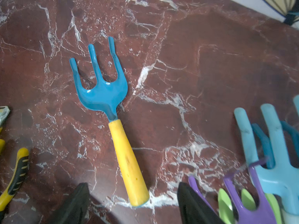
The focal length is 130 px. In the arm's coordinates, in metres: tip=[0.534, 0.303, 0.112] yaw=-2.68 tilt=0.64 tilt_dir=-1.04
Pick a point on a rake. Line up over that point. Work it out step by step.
Rake: at (110, 112)
Going straight down, the gripper lands at: (135, 169)
Offset right in the picture ≈ -0.036 m
Offset up in the picture ≈ 0.067 m
Picture right, in the arm's axes = (cos(yaw), sin(yaw)) = (cos(-2.68), sin(-2.68)) = (-0.895, -0.445)
Picture up, in the arm's axes = (-sin(yaw), cos(yaw)) = (0.445, -0.895)
Move = offset right * picture right + offset up * picture up = -0.036 * (-0.895, -0.445) + 0.067 * (0.445, -0.895) = (0.062, -0.044) m
Goal = tip + move = (0.534, 0.303) + (0.062, -0.044) = (0.596, 0.259) m
Length of the move = sqrt(0.062^2 + (-0.044)^2) = 0.076 m
Already lined up (within 0.02 m)? 0.076 >= 0.02, so no
